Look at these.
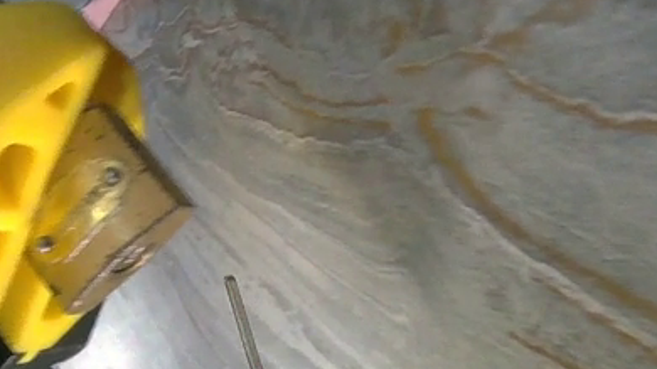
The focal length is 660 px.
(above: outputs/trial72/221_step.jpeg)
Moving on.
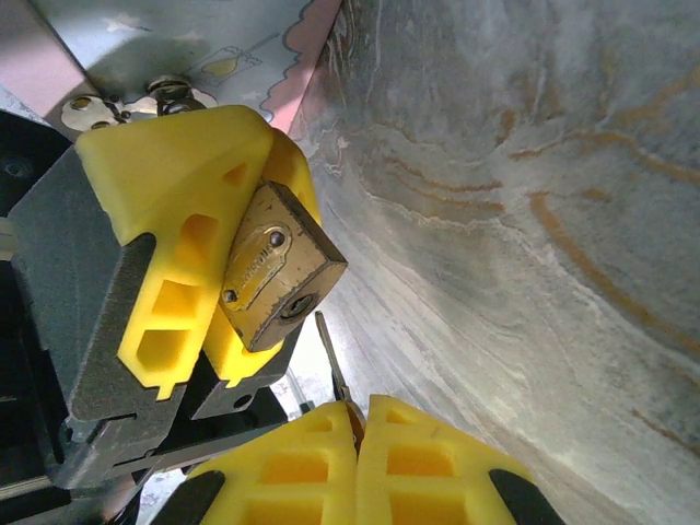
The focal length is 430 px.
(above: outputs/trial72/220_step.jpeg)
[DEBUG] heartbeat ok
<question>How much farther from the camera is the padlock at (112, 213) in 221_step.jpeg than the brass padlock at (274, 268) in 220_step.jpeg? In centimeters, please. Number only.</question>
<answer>2.4</answer>
